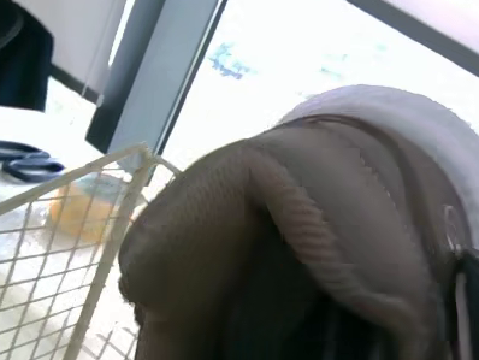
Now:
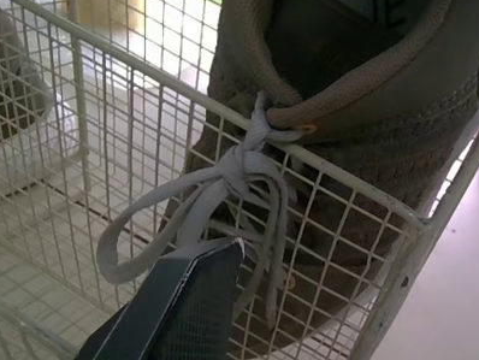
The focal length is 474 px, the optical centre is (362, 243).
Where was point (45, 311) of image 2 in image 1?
out of view
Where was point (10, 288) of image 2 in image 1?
out of view
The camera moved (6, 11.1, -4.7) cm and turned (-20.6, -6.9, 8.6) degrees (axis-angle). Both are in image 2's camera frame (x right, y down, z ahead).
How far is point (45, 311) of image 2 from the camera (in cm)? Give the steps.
In image 1: out of view, so can't triangulate
Depth ≈ 27.3 cm
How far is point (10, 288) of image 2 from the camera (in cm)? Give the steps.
In image 1: out of view, so can't triangulate
Depth ≈ 27.6 cm
